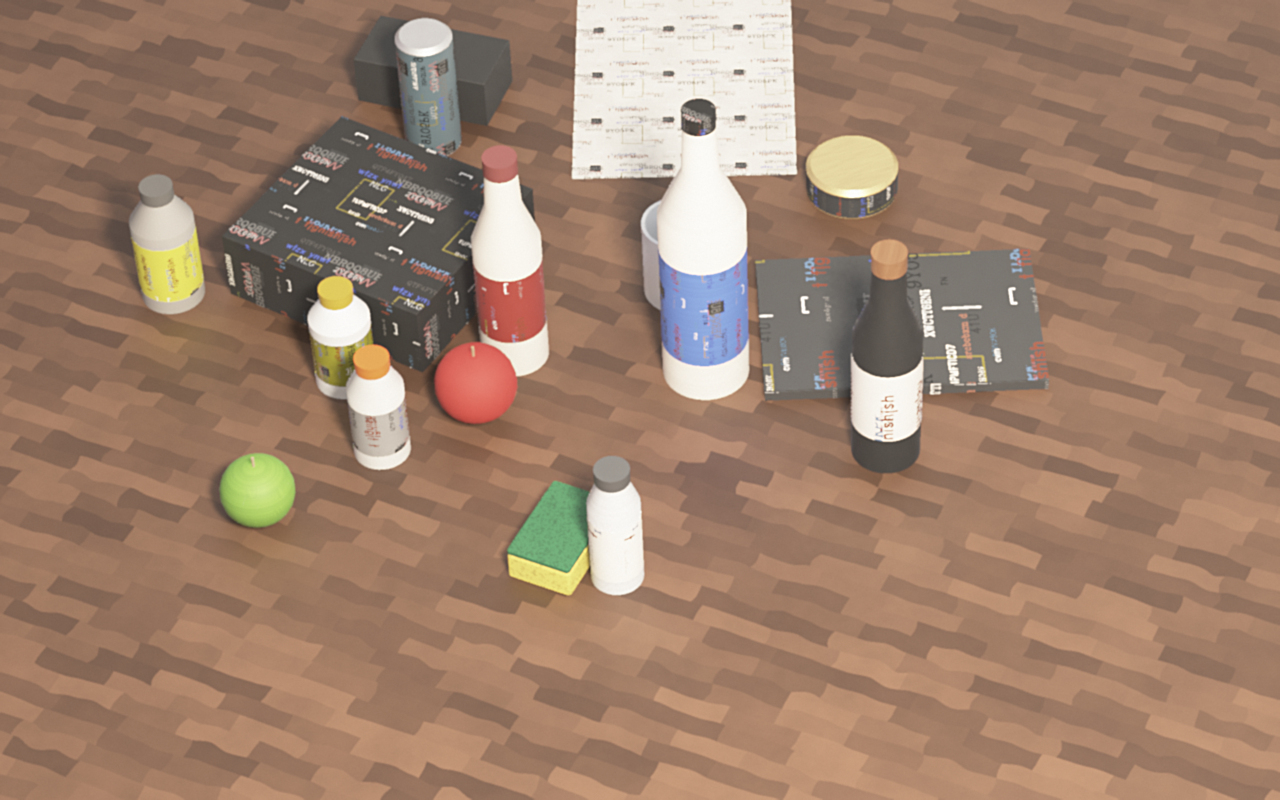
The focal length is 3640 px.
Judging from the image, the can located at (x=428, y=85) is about 0.13 m long.
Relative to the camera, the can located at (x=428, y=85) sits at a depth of 3.38 m.
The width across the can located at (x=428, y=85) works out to 0.05 m.
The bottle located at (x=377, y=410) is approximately 0.05 m in width.
